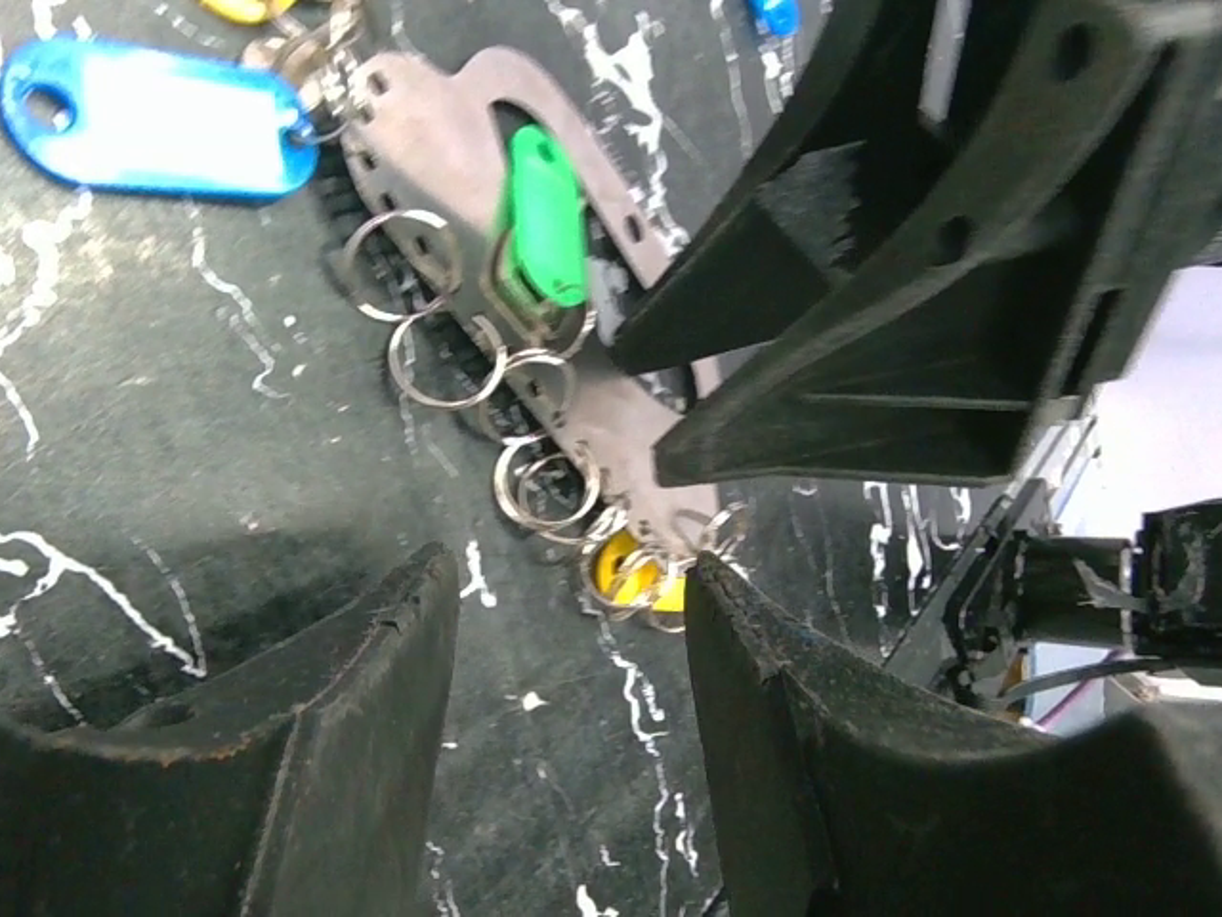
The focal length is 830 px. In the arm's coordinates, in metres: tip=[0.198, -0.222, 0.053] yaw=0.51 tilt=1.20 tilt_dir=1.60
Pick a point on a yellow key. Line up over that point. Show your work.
Yellow key: at (621, 545)
Spot straight below the gripper: (428, 561)
Offset right in the picture: about 0.061 m
Offset up in the picture: about 0.004 m
Picture right, in the arm's axes = (cos(yaw), sin(yaw)) = (cos(0.51), sin(0.51)) = (0.873, 0.488)
Picture up, in the arm's axes = (-sin(yaw), cos(yaw)) = (-0.488, 0.873)
Move = offset right * picture right + offset up * picture up = 0.061 * (0.873, 0.488) + 0.004 * (-0.488, 0.873) = (0.051, 0.033) m
Target = tip + move = (0.198, -0.222) + (0.051, 0.033) = (0.249, -0.189) m
Length of the move = sqrt(0.051^2 + 0.033^2) = 0.061 m
Lined up to begin with (within 0.02 m)? 0.061 >= 0.02, so no
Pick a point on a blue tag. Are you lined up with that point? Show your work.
Blue tag: at (138, 119)
Spot straight below the gripper: (428, 561)
Offset right in the picture: about -0.063 m
Offset up in the picture: about 0.073 m
Picture right, in the arm's axes = (cos(yaw), sin(yaw)) = (cos(0.51), sin(0.51)) = (0.873, 0.488)
Picture up, in the arm's axes = (-sin(yaw), cos(yaw)) = (-0.488, 0.873)
Move = offset right * picture right + offset up * picture up = -0.063 * (0.873, 0.488) + 0.073 * (-0.488, 0.873) = (-0.091, 0.033) m
Target = tip + move = (0.198, -0.222) + (-0.091, 0.033) = (0.107, -0.189) m
Length of the move = sqrt((-0.091)^2 + 0.033^2) = 0.097 m
Lined up (within 0.02 m)? 0.097 >= 0.02, so no
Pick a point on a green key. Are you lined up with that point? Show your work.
Green key: at (543, 268)
Spot straight below the gripper: (428, 561)
Offset right in the picture: about 0.020 m
Offset up in the picture: about 0.066 m
Picture right, in the arm's axes = (cos(yaw), sin(yaw)) = (cos(0.51), sin(0.51)) = (0.873, 0.488)
Picture up, in the arm's axes = (-sin(yaw), cos(yaw)) = (-0.488, 0.873)
Move = offset right * picture right + offset up * picture up = 0.020 * (0.873, 0.488) + 0.066 * (-0.488, 0.873) = (-0.015, 0.067) m
Target = tip + move = (0.198, -0.222) + (-0.015, 0.067) = (0.183, -0.155) m
Length of the move = sqrt((-0.015)^2 + 0.067^2) = 0.069 m
Lined up (within 0.02 m)? 0.069 >= 0.02, so no
